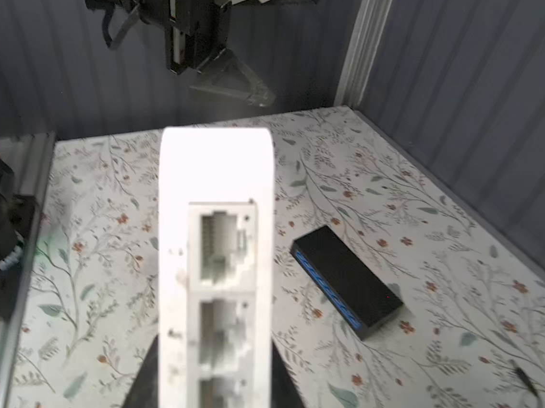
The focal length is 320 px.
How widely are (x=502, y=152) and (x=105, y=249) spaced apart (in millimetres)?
659

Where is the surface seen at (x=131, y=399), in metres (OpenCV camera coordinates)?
(-0.030, 0.038, 0.068)

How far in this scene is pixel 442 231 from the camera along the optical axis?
59.2 centimetres

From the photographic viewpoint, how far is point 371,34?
778mm

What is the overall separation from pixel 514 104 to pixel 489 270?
24.7 cm

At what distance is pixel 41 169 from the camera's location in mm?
545

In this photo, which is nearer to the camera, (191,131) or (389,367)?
(191,131)

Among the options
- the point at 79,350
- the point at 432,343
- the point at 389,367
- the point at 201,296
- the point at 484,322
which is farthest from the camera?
the point at 484,322

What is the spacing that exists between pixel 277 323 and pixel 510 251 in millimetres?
394

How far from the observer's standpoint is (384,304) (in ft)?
1.468

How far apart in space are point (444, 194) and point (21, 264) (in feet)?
2.335

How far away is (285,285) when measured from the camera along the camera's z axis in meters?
0.473

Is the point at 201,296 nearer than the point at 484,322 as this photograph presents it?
Yes

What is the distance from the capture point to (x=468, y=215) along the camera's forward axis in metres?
0.628

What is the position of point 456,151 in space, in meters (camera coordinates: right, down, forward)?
(0.339, -0.098, 0.680)

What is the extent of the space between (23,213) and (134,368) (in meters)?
0.304

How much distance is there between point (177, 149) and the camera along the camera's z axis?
0.200 feet

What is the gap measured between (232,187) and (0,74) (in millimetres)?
719

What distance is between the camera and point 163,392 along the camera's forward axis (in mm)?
65

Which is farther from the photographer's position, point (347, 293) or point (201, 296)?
point (347, 293)

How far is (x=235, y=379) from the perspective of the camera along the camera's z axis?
6.9 centimetres

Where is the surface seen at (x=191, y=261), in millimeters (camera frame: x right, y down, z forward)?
(-16, 10, 62)

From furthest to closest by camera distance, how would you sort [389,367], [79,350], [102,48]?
1. [102,48]
2. [389,367]
3. [79,350]
